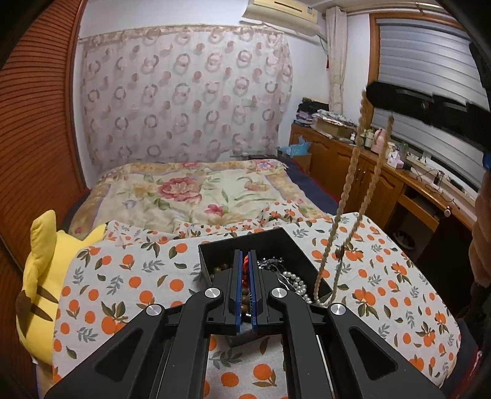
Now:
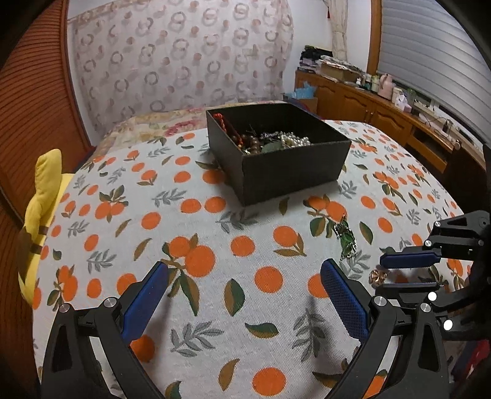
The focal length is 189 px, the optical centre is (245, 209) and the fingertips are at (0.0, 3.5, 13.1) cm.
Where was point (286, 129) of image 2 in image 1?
[277, 254]
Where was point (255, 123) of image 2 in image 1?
[245, 252]
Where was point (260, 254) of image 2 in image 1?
[243, 385]
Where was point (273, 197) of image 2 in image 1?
[256, 339]
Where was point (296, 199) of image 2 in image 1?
[275, 339]
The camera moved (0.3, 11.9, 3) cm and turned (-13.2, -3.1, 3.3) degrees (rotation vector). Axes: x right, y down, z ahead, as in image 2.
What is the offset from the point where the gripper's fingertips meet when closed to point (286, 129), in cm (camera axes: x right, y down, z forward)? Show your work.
Same point in image 1: (277, 254)
Lens distortion: too large to triangulate
Depth by eye ≈ 26.6 cm
Right of the camera ≈ 6.3 cm
Down from the camera ≈ -12.2 cm
From the fingertips = (right, down, depth) − fingertips = (6.3, -12.2, 26.6) − (0.0, 3.5, 13.1) = (6.3, -15.7, 13.5) cm
Between the fingers? no
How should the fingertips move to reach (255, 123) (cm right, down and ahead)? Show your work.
Same point in image 1: (245, 252)
Lens distortion: too large to triangulate
Depth by eye ≈ 24.6 cm
Right of the camera ≈ 1.4 cm
Down from the camera ≈ -12.1 cm
From the fingertips = (right, down, depth) − fingertips = (1.4, -12.1, 24.6) − (0.0, 3.5, 13.1) = (1.4, -15.6, 11.5) cm
Between the fingers? no
